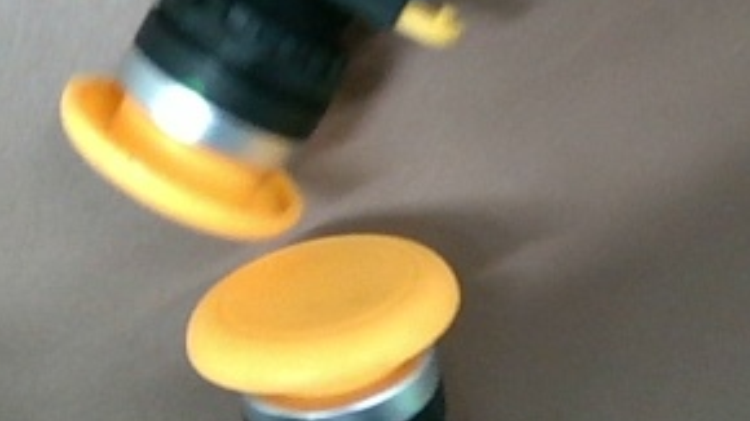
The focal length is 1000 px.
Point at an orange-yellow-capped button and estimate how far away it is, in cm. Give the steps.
Pixel: (327, 316)
Edges: (190, 352), (456, 285)
Size in pixels = sqrt((456 - 190)^2 + (352 - 285)^2) = 274 px
Actual size: about 3.9 cm
Depth = focal length * actual size / size in pixels = 1000 * 3.9 / 274 = 14.2 cm
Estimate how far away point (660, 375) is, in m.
0.178
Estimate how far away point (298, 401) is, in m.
0.140
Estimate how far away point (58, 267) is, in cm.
17.6
